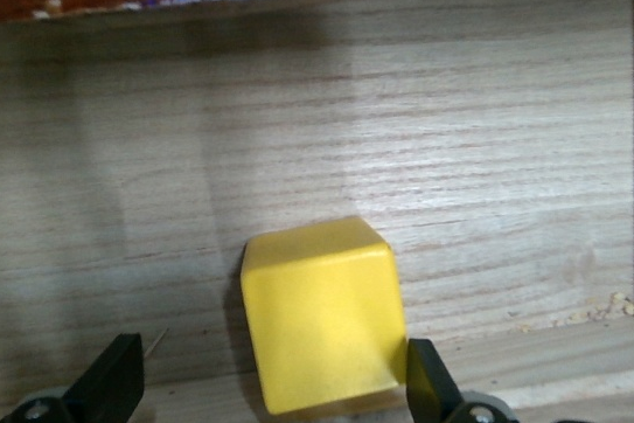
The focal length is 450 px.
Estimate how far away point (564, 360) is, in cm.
18.0
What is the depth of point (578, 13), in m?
0.188
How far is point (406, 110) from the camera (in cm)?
18.7
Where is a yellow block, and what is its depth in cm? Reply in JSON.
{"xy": [320, 284], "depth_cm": 14.3}
